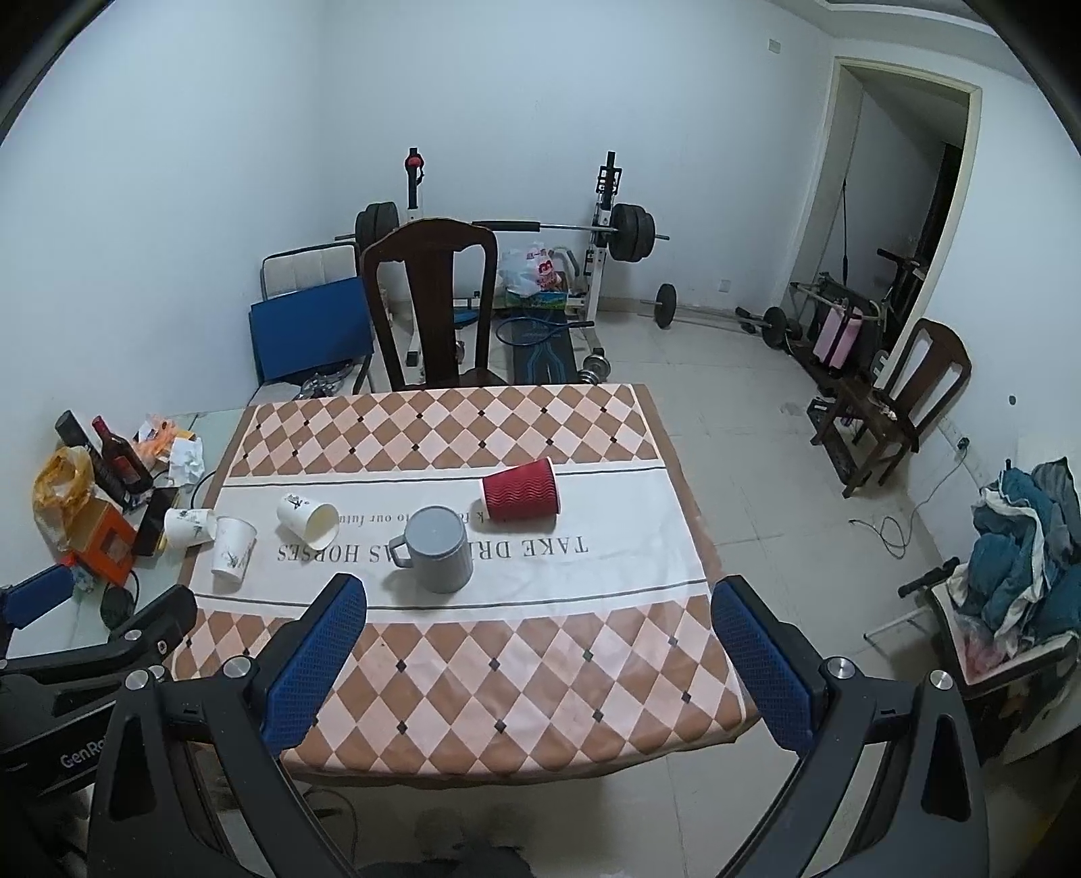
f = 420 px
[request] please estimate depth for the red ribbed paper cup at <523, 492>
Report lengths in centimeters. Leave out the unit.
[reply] 58
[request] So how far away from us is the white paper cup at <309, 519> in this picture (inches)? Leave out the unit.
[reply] 21
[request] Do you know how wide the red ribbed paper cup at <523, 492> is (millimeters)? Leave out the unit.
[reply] 102
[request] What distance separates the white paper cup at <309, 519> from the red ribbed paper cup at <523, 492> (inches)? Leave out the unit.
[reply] 12
